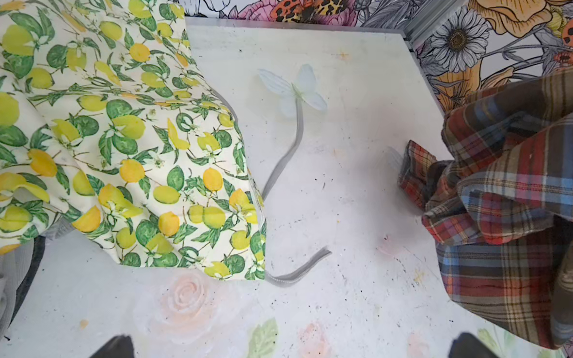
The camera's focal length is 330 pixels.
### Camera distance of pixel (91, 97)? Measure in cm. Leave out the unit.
28.1

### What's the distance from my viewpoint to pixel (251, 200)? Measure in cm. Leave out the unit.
35.7

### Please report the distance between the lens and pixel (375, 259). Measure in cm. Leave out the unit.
45.3

